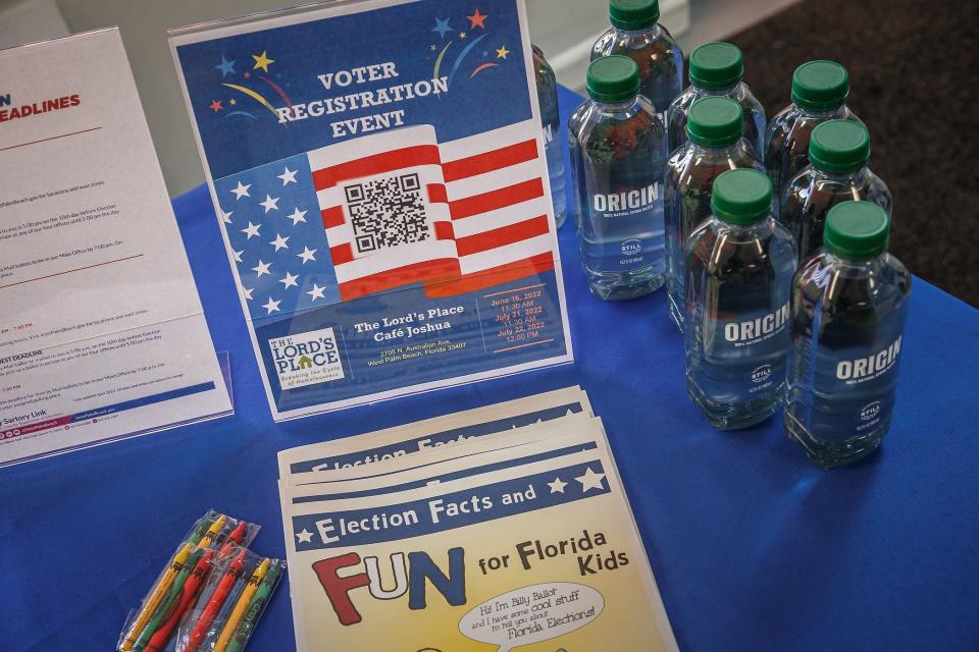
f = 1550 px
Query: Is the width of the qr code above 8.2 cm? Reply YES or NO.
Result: NO
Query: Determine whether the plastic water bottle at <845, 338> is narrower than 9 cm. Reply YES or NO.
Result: YES
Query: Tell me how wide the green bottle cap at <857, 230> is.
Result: I'd estimate 3.8 cm.
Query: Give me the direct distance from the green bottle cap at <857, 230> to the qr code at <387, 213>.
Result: About 31.3 cm.
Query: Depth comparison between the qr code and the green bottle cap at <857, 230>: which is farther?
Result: The farther one is the qr code.
